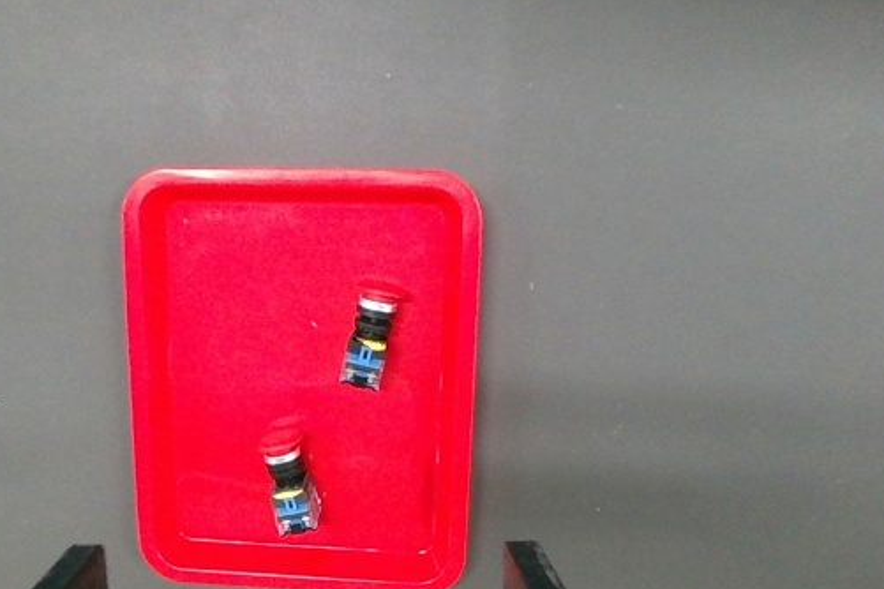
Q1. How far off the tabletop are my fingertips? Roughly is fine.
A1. 38 centimetres

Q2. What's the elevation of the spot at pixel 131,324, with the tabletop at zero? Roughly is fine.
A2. 2 centimetres

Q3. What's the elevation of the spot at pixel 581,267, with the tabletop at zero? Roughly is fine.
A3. 0 centimetres

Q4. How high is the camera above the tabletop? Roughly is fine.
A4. 53 centimetres

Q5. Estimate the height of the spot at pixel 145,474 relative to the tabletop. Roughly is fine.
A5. 2 centimetres

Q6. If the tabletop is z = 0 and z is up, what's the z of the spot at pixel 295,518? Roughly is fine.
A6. 3 centimetres

